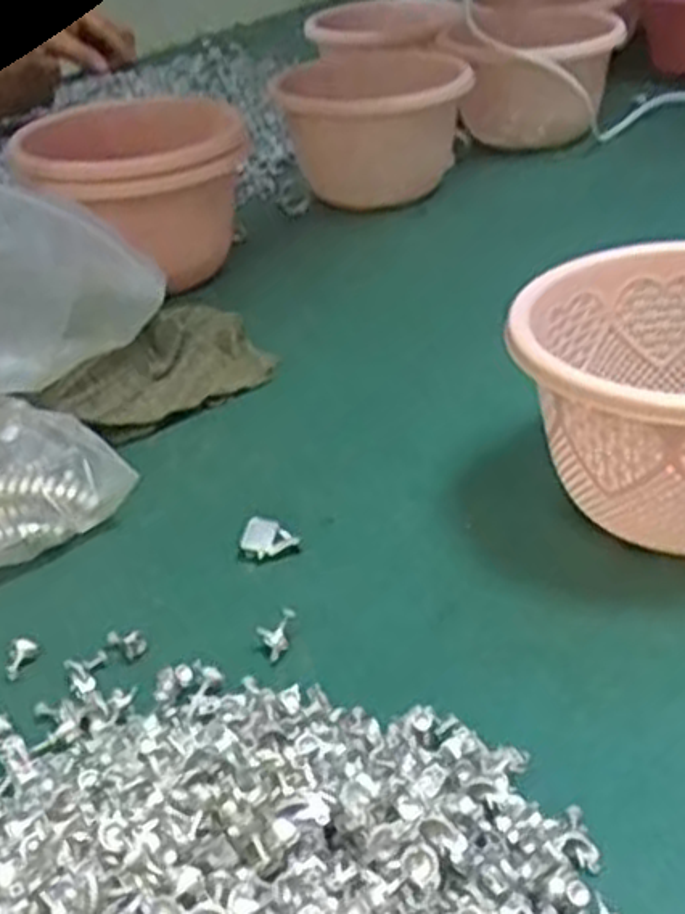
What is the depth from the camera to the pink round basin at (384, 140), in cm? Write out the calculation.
Edges: (270, 87), (472, 87)
True size across the view ≈ 14.9 cm
Size in pixels = 472 − 270 = 202 px
Focal length ≈ 1080 px
Distance from the camera = focal length × true size ÷ size in pixels = 1080 × 14.9 ÷ 202 = 79.7 cm
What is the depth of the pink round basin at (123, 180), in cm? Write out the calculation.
Edges: (6, 154), (249, 154)
True size across the view ≈ 15.8 cm
Size in pixels = 249 − 6 = 243 px
Distance from the camera = focal length × true size ÷ size in pixels = 1080 × 15.8 ÷ 243 = 70.2 cm
